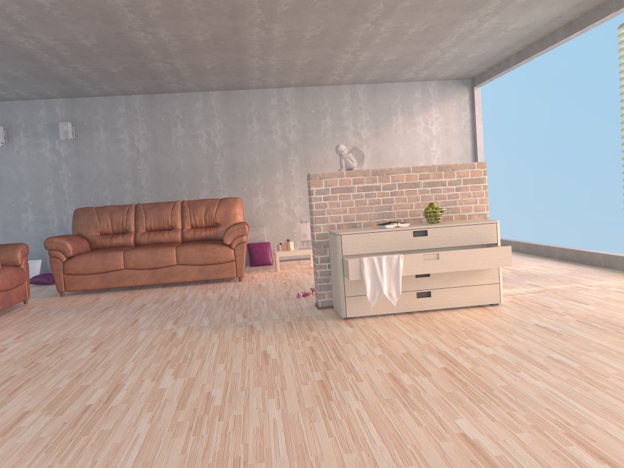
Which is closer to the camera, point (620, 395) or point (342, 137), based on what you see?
point (620, 395)

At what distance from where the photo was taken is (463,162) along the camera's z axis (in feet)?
26.3

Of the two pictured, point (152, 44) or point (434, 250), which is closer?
point (434, 250)

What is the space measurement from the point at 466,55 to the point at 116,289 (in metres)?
4.97

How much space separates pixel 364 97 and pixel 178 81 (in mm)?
2621

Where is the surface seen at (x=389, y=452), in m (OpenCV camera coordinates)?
(0.26, 0.72, 1.78)

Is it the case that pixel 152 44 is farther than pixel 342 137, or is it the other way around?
pixel 342 137

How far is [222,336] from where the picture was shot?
3.55 metres

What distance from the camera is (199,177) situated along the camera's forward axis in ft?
25.0

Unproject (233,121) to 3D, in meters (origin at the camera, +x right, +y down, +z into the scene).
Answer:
(-1.11, -1.59, 7.63)

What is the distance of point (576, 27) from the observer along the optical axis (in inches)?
212

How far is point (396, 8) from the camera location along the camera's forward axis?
4.74 metres

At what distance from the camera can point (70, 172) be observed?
24.4 feet

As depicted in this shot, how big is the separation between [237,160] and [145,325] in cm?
402

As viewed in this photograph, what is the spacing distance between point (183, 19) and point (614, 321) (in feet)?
13.1

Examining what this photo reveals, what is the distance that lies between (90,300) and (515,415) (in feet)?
14.9

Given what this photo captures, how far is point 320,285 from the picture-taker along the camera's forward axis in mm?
4187

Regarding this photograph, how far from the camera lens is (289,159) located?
774 centimetres

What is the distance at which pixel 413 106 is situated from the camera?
311 inches

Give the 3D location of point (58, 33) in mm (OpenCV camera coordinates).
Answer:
(-2237, -1769, 4775)

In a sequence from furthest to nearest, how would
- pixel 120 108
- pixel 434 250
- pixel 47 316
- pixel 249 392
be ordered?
1. pixel 120 108
2. pixel 47 316
3. pixel 434 250
4. pixel 249 392

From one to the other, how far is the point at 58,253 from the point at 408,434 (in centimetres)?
497

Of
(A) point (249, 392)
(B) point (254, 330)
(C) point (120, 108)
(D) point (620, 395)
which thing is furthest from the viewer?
(C) point (120, 108)
